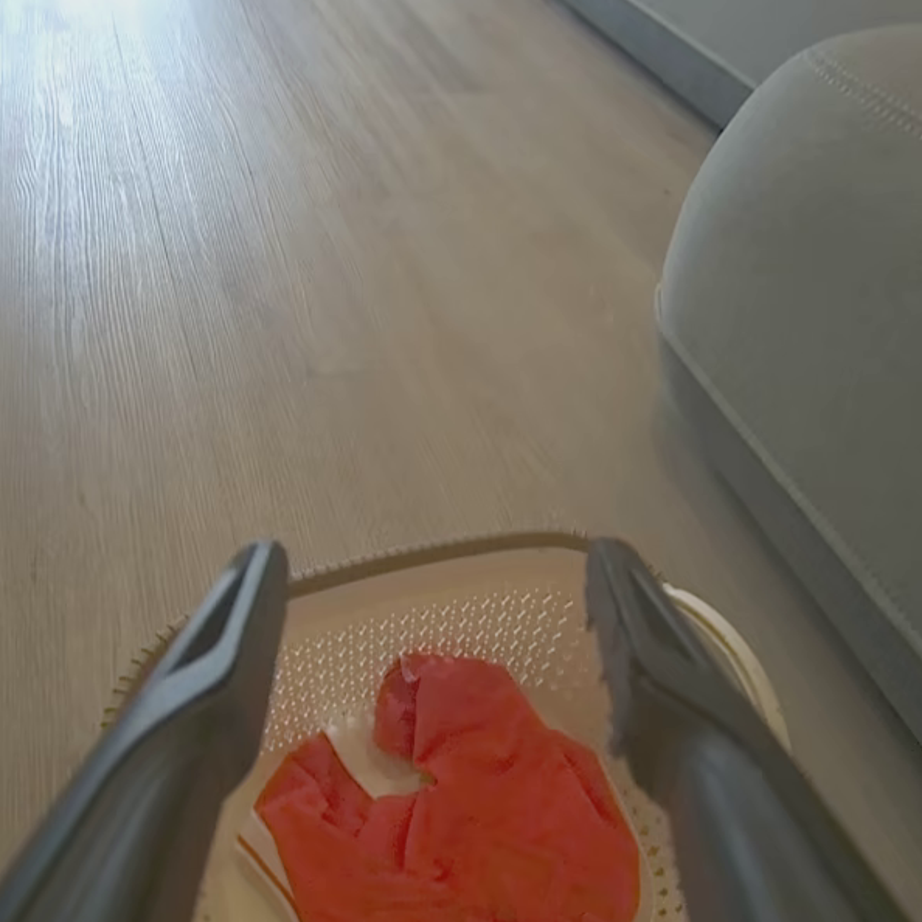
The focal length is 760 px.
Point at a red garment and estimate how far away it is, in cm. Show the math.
Location: (464, 866)
Endpoints: (302, 920), (606, 777)
Apparent size = √((606 - 302)² + (920 - 777)²) = 336 px
Real size ≈ 18.2 cm
Distance = focal length · real size / apparent size = 760 · 18.2 / 336 = 41.2 cm
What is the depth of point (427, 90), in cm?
118.2
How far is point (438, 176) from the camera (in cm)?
100.2
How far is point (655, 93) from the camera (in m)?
1.27
